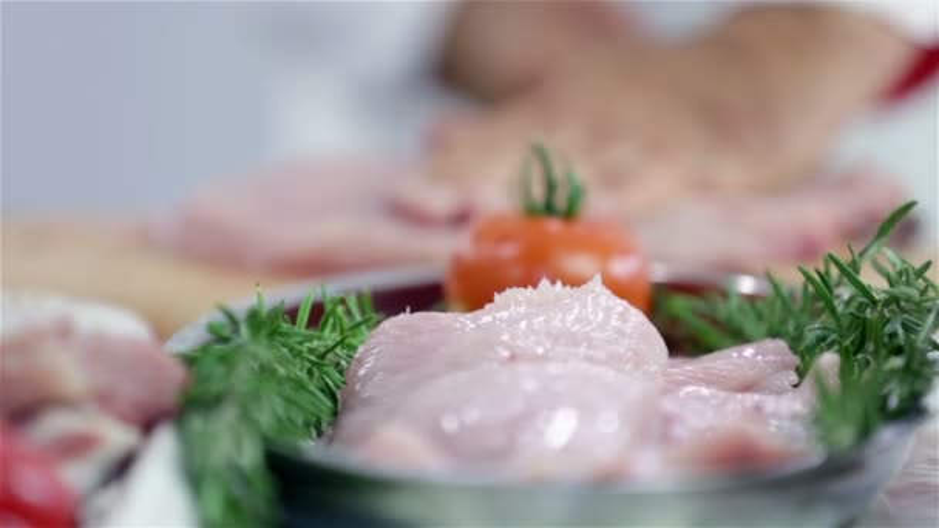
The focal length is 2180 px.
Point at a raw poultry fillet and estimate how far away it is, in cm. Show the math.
Location: (567, 394)
Opposite edges: (345, 389), (813, 403)
Size in pixels = sqrt((813 - 345)**2 + (403 - 389)**2) = 468 px
Real size ~ 14.7 cm
Distance = focal length * real size / size in pixels = 2180 * 14.7 / 468 = 68.5 cm
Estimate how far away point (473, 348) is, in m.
0.71
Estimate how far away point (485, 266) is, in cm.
95.8
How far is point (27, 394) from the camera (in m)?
0.64
